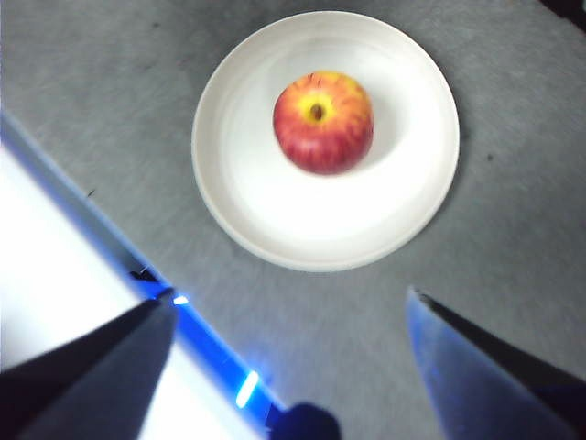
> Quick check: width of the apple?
6.7 centimetres
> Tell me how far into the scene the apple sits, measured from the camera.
26.9 centimetres from the camera.
